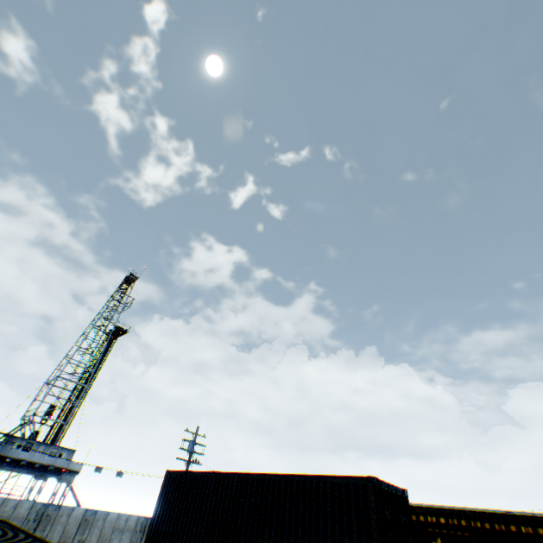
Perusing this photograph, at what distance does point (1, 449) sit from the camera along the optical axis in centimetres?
2814

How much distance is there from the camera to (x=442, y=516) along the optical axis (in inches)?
505

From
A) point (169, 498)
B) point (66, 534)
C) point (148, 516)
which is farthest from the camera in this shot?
point (148, 516)

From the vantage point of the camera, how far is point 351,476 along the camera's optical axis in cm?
922

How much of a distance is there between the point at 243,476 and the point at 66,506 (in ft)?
94.8

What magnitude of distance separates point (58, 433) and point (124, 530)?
53.4ft

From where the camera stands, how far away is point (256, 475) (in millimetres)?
11570

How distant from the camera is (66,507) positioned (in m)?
27.6

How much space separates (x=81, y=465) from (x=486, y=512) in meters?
40.7

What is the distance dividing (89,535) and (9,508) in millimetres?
8208

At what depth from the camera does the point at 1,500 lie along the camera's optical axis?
81.0 feet

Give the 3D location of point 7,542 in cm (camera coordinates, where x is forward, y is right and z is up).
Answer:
(981, -940, -972)

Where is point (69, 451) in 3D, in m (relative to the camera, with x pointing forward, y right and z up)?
(31.97, -23.41, -21.04)

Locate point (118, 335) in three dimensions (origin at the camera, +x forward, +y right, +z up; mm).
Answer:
(45782, -25338, -10931)

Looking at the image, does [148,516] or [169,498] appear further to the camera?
[148,516]

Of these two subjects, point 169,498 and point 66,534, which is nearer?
point 169,498

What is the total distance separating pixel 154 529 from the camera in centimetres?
1356

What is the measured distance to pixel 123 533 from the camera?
3008cm

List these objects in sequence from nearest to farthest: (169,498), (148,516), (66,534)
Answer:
(169,498)
(66,534)
(148,516)

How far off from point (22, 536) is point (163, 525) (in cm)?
557

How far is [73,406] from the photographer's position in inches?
1580

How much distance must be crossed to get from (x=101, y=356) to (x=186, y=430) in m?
26.5
